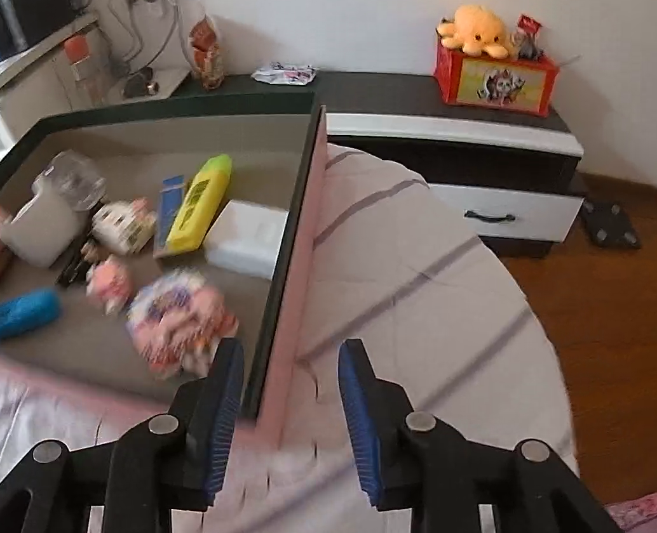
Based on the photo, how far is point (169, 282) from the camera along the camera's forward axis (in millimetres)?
201

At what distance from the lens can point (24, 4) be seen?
65.0 centimetres

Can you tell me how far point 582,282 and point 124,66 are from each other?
171.0 centimetres

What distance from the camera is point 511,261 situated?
45.39 inches

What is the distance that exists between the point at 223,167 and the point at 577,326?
1125 millimetres

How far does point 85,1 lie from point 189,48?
43.6 centimetres

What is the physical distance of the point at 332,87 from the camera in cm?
104.4

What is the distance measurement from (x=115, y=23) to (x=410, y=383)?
137.7cm

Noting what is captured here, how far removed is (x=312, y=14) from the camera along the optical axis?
3.251 feet

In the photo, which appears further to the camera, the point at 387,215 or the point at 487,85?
the point at 487,85

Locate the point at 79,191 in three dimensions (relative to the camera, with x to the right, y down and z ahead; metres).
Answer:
(-0.179, -0.054, 0.238)

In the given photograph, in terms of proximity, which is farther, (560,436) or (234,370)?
(560,436)

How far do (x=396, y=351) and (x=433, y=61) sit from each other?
1154mm

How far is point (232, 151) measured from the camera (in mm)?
315

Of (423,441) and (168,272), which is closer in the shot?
(423,441)

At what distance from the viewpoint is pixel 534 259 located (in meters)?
1.157

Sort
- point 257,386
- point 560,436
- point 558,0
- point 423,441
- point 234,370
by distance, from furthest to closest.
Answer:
point 558,0
point 560,436
point 257,386
point 234,370
point 423,441

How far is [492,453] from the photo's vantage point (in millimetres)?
75

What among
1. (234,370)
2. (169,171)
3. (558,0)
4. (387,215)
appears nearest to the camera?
(234,370)

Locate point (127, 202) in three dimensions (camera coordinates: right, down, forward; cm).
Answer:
(-15.9, -5.1, 27.9)

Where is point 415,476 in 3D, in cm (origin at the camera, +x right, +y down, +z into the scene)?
(1.8, 4.3, 7.0)

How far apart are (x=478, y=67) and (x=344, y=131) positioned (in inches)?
16.19

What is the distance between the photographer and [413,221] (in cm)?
25.8
